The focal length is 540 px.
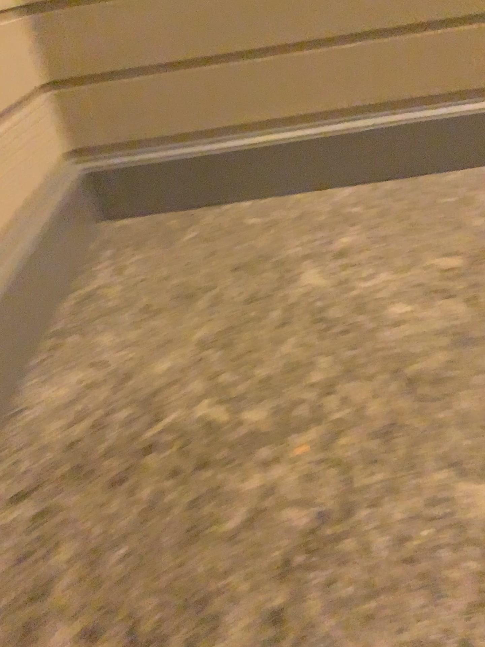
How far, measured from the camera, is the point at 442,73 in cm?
238

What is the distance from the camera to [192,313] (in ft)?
6.04

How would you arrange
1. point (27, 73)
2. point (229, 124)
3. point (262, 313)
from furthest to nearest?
1. point (229, 124)
2. point (27, 73)
3. point (262, 313)

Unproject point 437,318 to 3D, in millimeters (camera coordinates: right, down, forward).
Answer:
(590, 6, 1617)

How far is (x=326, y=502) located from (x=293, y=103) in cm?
190

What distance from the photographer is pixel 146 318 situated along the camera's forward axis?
1859 millimetres

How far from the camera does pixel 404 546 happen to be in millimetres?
1033

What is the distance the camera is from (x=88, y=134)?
250 cm

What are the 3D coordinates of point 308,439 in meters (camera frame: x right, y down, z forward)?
(0.16, 0.30, 1.29)

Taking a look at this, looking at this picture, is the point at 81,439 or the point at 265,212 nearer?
the point at 81,439

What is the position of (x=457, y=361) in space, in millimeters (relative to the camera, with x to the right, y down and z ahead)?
(584, 121, 1451)

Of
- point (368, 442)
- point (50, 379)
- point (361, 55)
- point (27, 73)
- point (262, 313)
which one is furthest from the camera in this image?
point (361, 55)

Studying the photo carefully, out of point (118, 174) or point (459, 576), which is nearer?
point (459, 576)

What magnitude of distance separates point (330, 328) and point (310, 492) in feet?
2.00

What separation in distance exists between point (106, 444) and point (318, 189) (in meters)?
1.71

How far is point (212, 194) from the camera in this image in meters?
2.62

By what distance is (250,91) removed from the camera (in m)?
2.42

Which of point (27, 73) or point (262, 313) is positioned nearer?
point (262, 313)

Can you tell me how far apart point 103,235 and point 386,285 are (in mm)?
1321

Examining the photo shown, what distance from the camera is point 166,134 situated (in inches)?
99.4

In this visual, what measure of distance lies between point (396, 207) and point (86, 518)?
69.4 inches

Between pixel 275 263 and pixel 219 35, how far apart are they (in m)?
1.06

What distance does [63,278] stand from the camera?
6.24 feet
